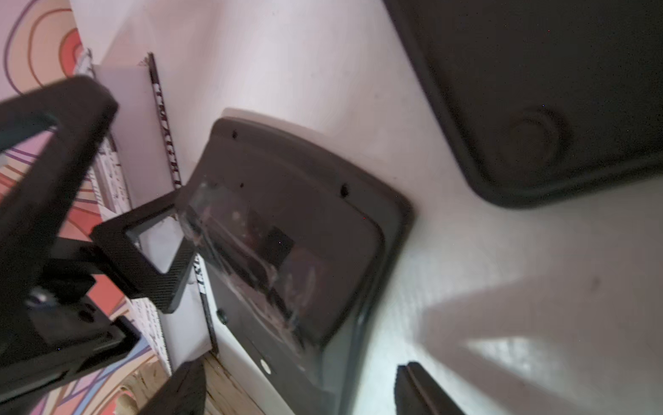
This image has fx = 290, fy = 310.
The spot at pixel (396, 180) has a depth from the camera of 10.1 centimetres.
The image puts the spot at pixel (30, 60) at a depth of 33.6 centimetres.
The camera sees the spot at pixel (560, 337) at a depth of 8.0 centimetres.
As the crow flies, the spot at pixel (396, 180) to the spot at pixel (368, 133) is 1.8 centimetres.
Seen from the camera, the spot at pixel (98, 335) lies at a depth of 10.9 centimetres.
Relative to the camera, the spot at pixel (485, 317) sits at a depth of 9.2 centimetres.
